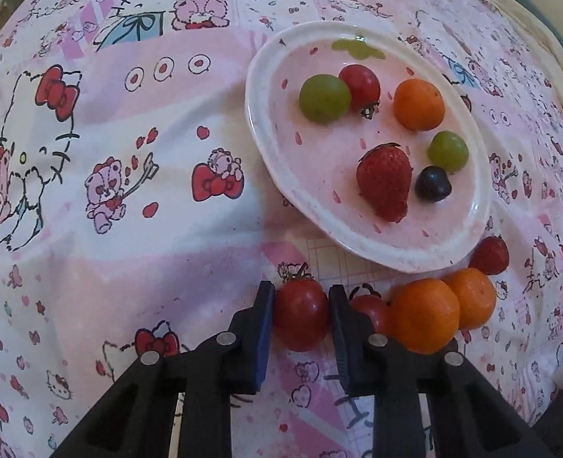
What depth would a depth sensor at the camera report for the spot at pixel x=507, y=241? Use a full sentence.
By my estimate, the spot at pixel x=507, y=241 is 15.7 centimeters from the camera.
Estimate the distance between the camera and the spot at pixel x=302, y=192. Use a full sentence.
Looking through the camera, the spot at pixel x=302, y=192 is about 11.7 centimeters away.
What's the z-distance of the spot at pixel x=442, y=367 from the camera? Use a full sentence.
Along the camera's viewing axis, the spot at pixel x=442, y=367 is 5.8 centimeters out.
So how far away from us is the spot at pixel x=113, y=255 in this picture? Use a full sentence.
The photo places the spot at pixel x=113, y=255 at a depth of 9.6 centimeters.
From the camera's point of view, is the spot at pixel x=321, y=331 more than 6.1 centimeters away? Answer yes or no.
Yes
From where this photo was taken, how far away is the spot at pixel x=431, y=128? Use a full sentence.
From the viewpoint of this photo, the spot at pixel x=431, y=128 is 15.7 centimeters away.
